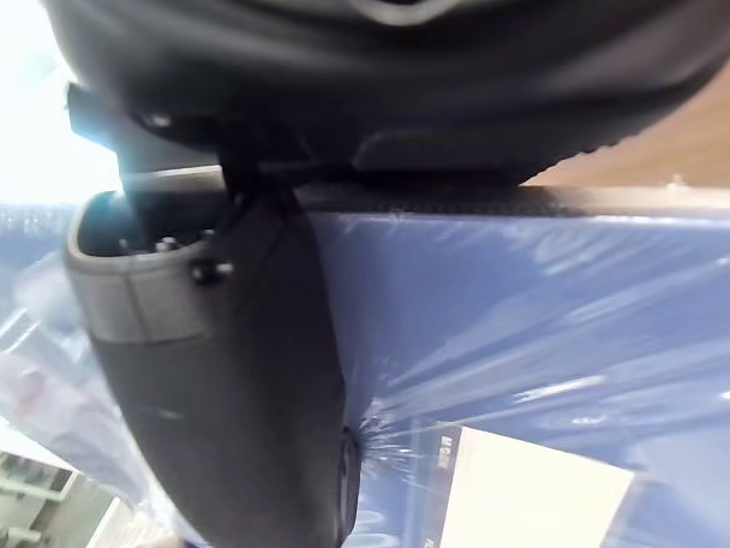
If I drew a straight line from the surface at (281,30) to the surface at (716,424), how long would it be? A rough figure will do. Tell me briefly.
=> The 3D distance between the surface at (281,30) and the surface at (716,424) comes to 11 centimeters.
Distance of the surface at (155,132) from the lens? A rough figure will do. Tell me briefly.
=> The z-distance from the camera to the surface at (155,132) is 6 centimeters.
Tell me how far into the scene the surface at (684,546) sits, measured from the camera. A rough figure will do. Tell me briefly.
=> In camera coordinates, the surface at (684,546) has a depth of 10 centimeters.
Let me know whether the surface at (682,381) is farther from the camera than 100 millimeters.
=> No
